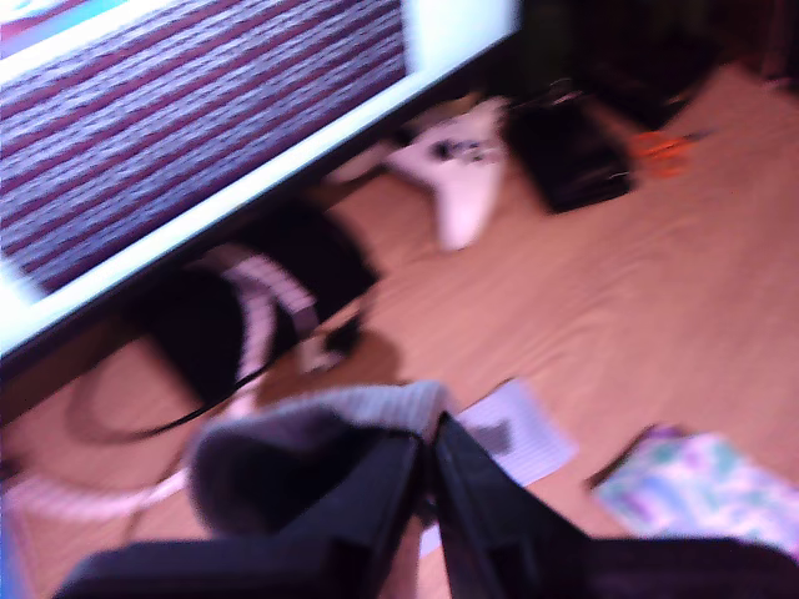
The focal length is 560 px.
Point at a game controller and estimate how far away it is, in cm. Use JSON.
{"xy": [458, 156], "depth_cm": 48.1}
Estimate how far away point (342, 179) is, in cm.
51.5
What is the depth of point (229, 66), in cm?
29.6
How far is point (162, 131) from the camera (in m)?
0.294
